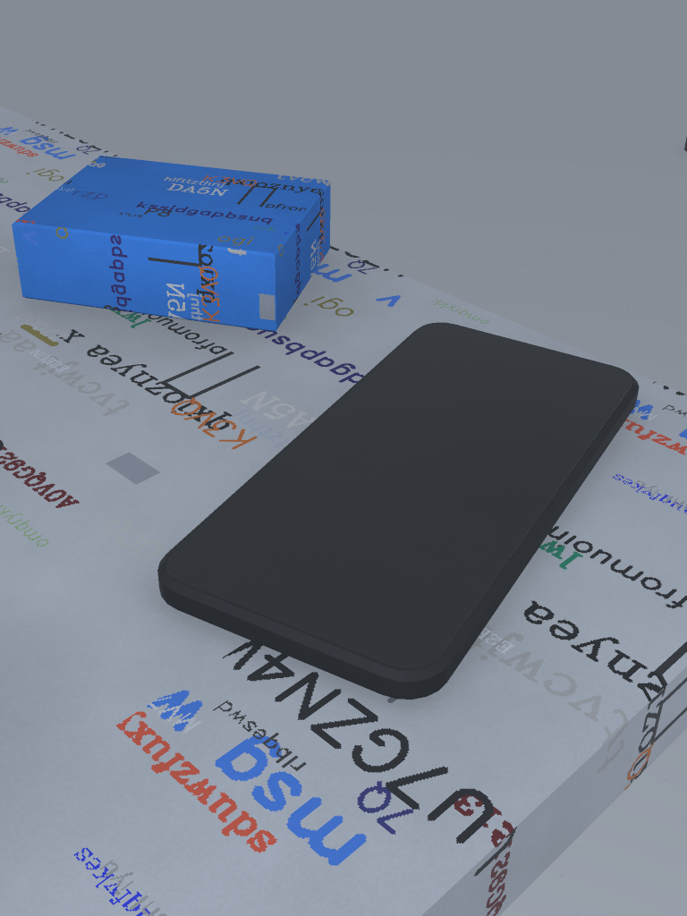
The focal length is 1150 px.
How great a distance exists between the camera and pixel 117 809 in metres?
0.212

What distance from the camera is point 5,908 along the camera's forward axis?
0.637ft

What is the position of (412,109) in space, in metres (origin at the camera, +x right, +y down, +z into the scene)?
(0.184, -0.926, 3.060)

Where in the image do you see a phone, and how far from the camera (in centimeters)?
[403, 508], 27.7 centimeters

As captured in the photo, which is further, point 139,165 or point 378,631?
point 139,165

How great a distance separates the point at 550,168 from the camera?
2.702m

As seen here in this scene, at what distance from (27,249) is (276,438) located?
12.0cm

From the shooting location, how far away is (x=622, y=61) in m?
3.497

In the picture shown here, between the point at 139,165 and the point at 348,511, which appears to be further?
the point at 139,165

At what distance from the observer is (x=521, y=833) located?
216 millimetres

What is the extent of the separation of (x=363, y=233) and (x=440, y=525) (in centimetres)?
214.6

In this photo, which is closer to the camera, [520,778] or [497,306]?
[520,778]

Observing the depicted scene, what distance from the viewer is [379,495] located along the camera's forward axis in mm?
281

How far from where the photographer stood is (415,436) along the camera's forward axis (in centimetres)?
30.4

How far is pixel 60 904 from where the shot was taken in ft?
0.640

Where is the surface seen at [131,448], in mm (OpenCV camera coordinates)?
(-57, -3, 311)

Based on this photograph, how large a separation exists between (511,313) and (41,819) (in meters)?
1.924

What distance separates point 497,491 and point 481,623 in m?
0.045
